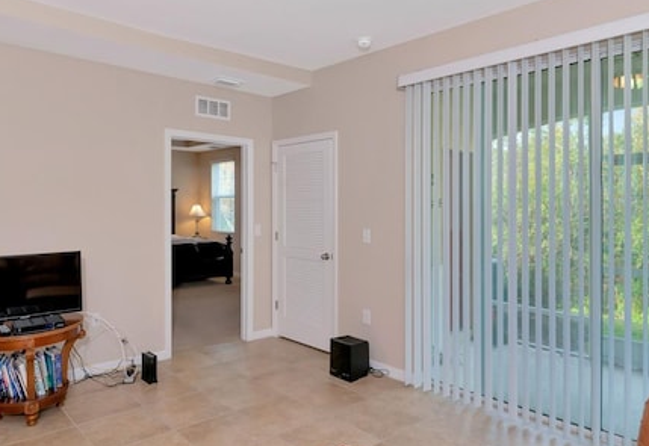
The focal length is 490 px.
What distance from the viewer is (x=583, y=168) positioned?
2.89 m

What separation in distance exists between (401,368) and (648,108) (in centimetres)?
240

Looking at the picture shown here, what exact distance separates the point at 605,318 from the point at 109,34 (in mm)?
3635

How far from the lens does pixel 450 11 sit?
332 cm

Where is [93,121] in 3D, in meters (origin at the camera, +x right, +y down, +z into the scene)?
(-1.84, -0.80, 3.91)

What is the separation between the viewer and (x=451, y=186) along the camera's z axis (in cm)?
350

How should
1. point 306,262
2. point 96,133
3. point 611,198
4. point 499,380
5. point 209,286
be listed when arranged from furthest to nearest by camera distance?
point 209,286 > point 306,262 > point 96,133 > point 499,380 > point 611,198

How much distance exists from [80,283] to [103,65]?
174 cm

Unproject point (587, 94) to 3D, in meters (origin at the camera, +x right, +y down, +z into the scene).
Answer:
(1.50, -0.73, 2.90)

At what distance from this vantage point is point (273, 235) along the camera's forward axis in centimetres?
516

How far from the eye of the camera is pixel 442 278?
3602 mm

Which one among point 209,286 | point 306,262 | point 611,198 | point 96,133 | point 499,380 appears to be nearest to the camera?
point 611,198

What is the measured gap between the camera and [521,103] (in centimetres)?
316

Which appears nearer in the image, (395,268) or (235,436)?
(235,436)

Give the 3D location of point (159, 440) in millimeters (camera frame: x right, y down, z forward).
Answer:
(-971, 1284, 2836)

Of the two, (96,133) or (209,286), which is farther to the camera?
(209,286)

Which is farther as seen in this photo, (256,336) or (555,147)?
(256,336)

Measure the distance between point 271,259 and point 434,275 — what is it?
205cm

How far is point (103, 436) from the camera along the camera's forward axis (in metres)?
2.88

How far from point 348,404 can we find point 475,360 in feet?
3.04

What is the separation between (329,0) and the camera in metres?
3.14

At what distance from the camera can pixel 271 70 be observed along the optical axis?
14.3ft

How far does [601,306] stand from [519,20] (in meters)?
1.83
